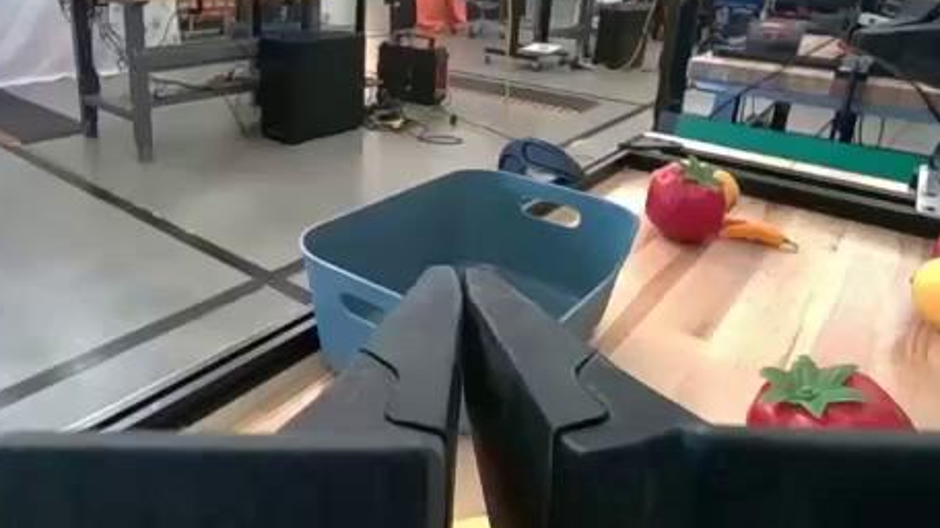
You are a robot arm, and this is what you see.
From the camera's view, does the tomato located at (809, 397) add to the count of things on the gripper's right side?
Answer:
yes
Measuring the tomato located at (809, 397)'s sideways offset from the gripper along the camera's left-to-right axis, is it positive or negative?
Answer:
positive
